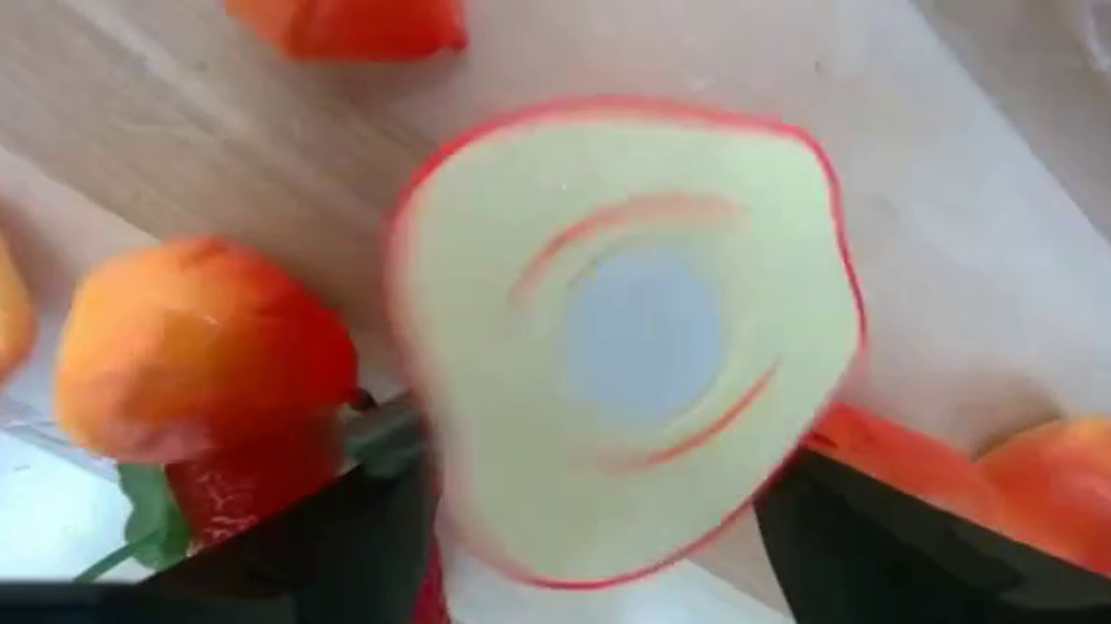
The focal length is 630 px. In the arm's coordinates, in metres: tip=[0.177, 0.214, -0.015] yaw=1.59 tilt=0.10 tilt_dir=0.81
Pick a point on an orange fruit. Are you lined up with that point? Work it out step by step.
Orange fruit: at (207, 354)
Where the gripper would land: (598, 458)
Error right in the picture ≈ -0.053 m
Error up in the picture ≈ 0.029 m
Picture right, in the arm's axes = (cos(yaw), sin(yaw)) = (cos(1.59), sin(1.59)) = (-0.019, 1.000)
Picture up, in the arm's axes = (-sin(yaw), cos(yaw)) = (-1.000, -0.019)
Move = error right × picture right + error up × picture up = -0.053 × (-0.019, 1.000) + 0.029 × (-1.000, -0.019) = (-0.028, -0.054) m
Target = tip + move = (0.177, 0.214) + (-0.028, -0.054) = (0.149, 0.160) m
Distance to move = √((-0.028)² + (-0.054)²) = 0.061 m
Lined up (within 0.02 m)? 0.061 ≥ 0.02, so no
